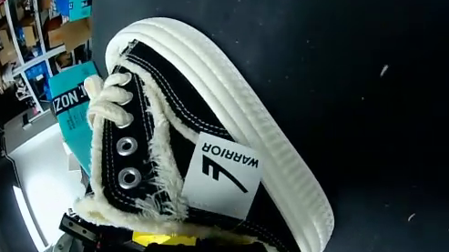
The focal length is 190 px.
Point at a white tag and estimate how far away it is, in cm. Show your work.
Pixel: (223, 176)
Opposite edges: (188, 166), (257, 188)
Apparent size = √((257 − 188)² + (188 − 166)²) = 72 px
Actual size ≈ 3.6 cm
Depth = focal length × actual size ÷ apparent size = 190 × 3.6 ÷ 72 = 9.5 cm
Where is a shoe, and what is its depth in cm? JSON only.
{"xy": [173, 91], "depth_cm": 10.8}
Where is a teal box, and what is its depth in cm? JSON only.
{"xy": [67, 91], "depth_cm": 37.9}
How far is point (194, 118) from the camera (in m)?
0.104
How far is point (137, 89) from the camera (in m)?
0.110
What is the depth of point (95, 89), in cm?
12.7
